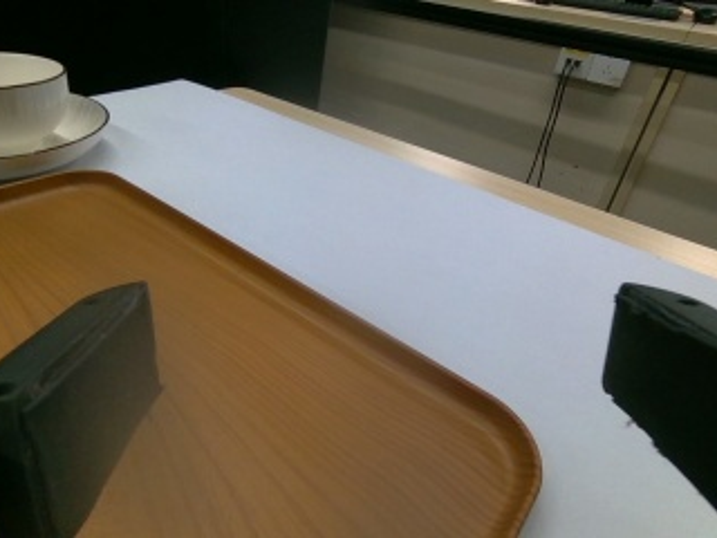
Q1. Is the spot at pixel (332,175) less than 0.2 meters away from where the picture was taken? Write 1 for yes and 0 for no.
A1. 0

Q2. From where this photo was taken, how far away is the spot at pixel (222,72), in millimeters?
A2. 1099 millimeters

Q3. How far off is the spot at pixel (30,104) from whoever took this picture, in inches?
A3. 13.9 inches

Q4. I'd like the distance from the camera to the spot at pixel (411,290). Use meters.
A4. 0.307 meters

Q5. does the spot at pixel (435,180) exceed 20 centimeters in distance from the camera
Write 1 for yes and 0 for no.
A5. 1

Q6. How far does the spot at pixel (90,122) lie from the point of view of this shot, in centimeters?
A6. 42.8 centimeters

